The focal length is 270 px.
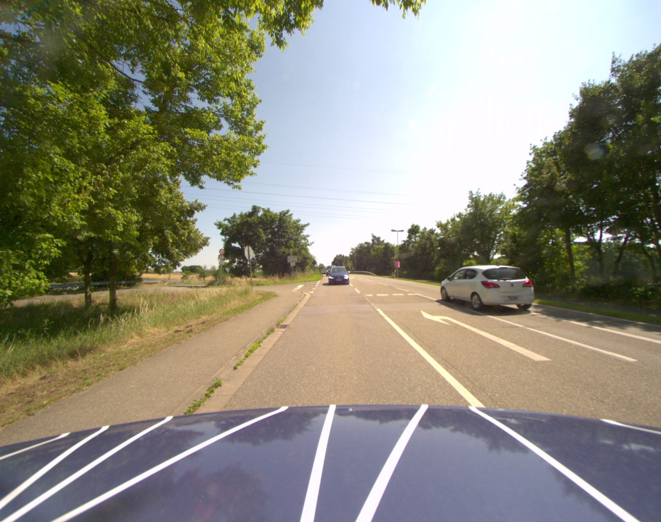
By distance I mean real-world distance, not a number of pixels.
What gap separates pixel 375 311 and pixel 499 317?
3.94 meters

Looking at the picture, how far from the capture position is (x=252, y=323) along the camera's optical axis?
800 centimetres

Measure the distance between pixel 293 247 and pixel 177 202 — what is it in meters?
24.4

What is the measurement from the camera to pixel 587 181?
469 inches

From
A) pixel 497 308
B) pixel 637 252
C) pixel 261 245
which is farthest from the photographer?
pixel 261 245

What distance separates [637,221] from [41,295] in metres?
21.5

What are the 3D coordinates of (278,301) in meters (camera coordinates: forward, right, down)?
(12.89, -2.46, 1.93)

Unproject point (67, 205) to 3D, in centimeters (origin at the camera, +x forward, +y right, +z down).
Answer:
(445, -423, -89)

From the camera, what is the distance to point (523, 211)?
16805 mm

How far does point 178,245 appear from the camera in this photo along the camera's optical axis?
495 inches

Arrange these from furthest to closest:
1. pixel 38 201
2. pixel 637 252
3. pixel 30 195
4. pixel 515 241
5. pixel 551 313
pixel 515 241 > pixel 637 252 > pixel 551 313 > pixel 38 201 > pixel 30 195

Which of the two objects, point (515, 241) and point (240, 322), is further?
point (515, 241)

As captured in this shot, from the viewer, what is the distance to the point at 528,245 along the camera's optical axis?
778 inches

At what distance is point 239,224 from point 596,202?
30241 millimetres

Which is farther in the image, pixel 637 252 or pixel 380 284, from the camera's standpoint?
pixel 380 284

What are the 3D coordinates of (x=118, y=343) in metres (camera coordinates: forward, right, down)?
(6.63, -5.17, 2.03)

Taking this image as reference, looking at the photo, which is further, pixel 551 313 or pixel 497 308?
pixel 497 308

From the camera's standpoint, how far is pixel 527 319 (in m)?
7.94

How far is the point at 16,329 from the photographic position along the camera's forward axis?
9.51 metres

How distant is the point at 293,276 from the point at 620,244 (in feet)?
90.0

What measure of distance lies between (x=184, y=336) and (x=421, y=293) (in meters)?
12.6

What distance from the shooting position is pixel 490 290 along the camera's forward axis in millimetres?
7967

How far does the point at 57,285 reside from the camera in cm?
570
